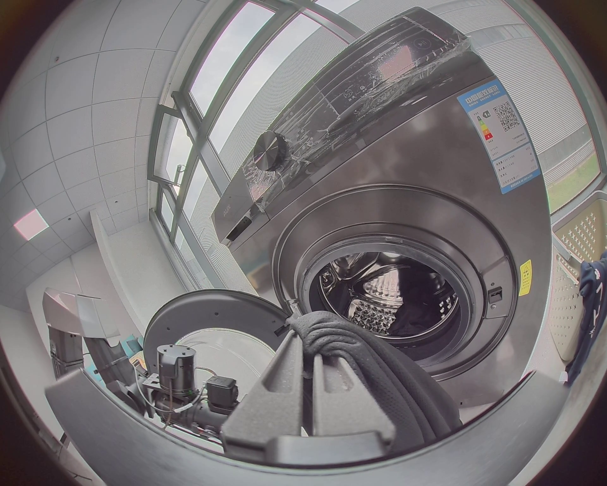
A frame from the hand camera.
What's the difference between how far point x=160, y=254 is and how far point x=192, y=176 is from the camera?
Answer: approximately 1.06 meters
